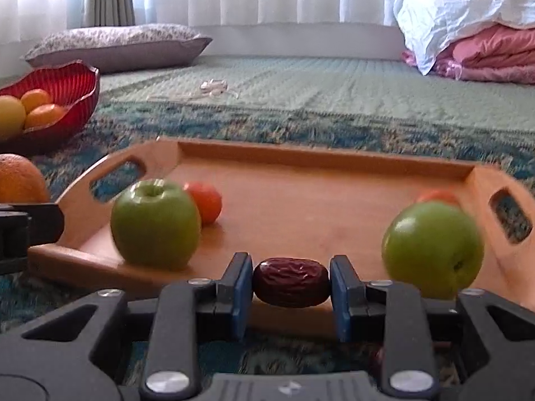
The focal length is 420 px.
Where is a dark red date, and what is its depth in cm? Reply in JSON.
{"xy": [291, 282], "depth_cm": 12.5}
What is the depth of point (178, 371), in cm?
6.0
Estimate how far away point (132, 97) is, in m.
0.896
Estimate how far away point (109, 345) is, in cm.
7.1
